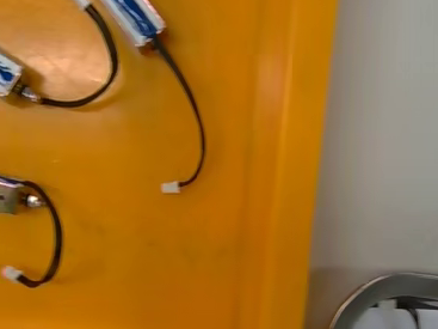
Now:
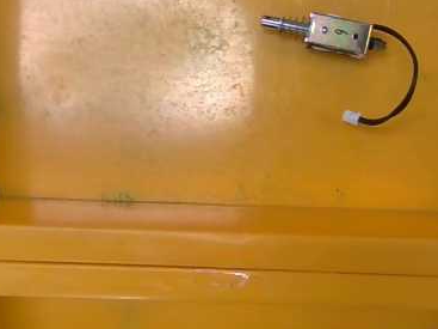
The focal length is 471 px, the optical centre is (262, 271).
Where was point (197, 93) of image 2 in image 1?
out of view
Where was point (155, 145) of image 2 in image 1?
out of view
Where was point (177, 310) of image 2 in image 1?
out of view
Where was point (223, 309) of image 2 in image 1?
out of view
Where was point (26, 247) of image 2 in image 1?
out of view
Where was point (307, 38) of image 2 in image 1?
out of view
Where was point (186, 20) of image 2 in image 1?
out of view
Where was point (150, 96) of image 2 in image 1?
out of view
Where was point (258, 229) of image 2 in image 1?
out of view
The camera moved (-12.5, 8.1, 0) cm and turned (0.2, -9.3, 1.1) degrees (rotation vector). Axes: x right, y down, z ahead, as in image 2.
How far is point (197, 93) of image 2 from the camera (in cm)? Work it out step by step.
In image 1: out of view, so can't triangulate
Estimated depth ~ 24.1 cm
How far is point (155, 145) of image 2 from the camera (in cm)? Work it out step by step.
In image 1: out of view, so can't triangulate
Estimated depth ~ 24.7 cm
